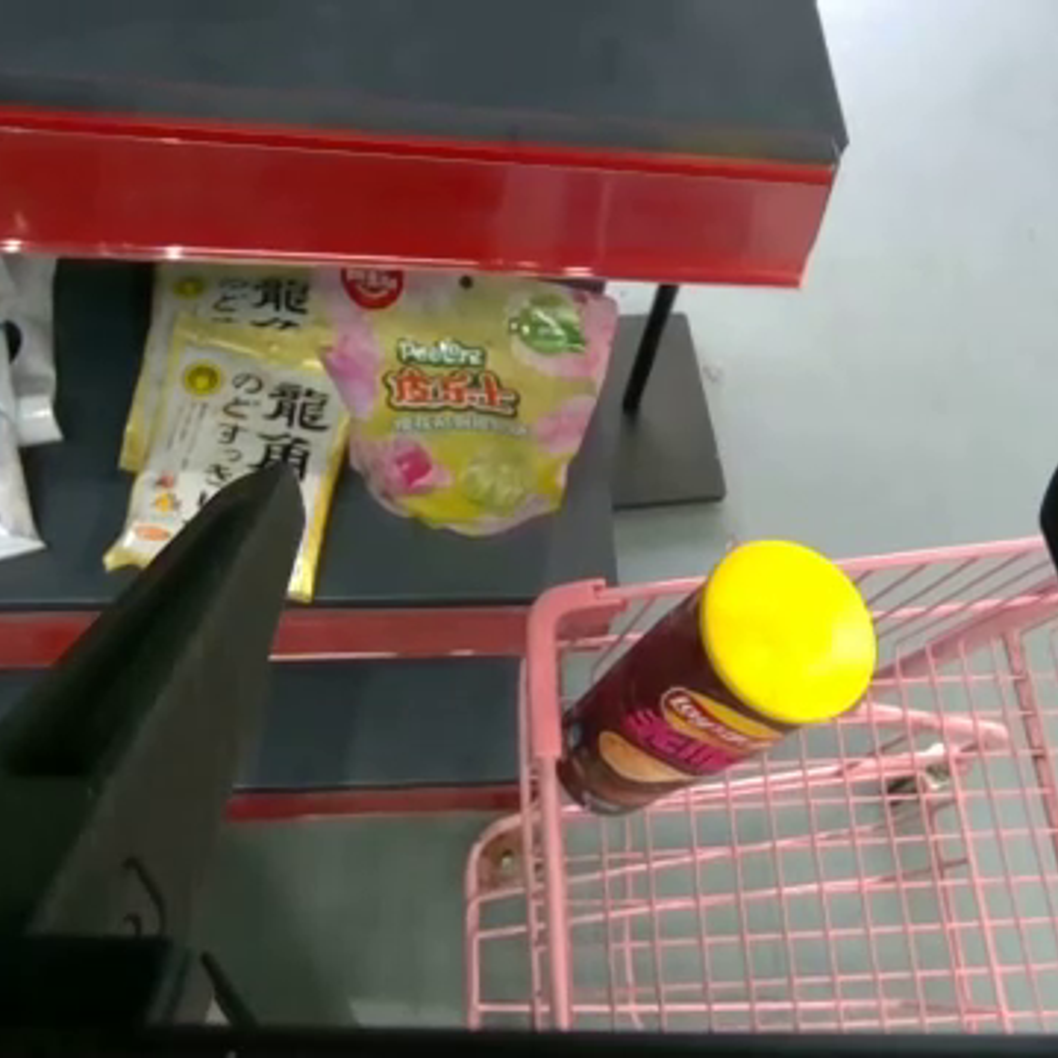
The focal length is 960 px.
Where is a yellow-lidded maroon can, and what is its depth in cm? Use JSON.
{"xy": [750, 665], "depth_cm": 31.9}
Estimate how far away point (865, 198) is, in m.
1.558
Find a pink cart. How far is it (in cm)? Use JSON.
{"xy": [906, 880], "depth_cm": 111.1}
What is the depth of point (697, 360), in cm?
136.3
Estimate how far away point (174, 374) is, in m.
0.648
